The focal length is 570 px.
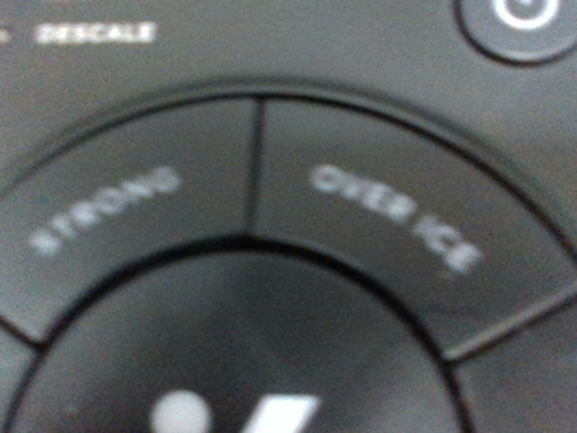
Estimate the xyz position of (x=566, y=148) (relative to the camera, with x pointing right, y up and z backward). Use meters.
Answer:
(0.024, 0.006, -0.049)

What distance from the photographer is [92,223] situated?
51 millimetres

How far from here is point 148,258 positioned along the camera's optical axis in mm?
50

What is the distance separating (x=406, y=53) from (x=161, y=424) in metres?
0.039

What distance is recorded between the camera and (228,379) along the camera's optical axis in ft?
0.157

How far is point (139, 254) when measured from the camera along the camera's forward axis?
1.99 inches

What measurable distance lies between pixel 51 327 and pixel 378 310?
0.093 ft

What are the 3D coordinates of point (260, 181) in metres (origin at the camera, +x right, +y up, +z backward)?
(-0.002, 0.003, -0.050)

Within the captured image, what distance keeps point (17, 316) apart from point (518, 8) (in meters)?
0.052

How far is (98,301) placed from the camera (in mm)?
50

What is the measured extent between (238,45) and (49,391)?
3.5cm

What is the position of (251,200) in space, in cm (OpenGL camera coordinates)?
(-0.3, 0.1, -5.0)

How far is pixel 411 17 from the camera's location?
53 millimetres

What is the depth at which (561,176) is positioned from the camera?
4.8cm

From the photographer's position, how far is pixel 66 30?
0.056 metres

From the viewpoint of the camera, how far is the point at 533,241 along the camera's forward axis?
0.047 metres

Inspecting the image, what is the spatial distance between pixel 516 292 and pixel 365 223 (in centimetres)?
1.3
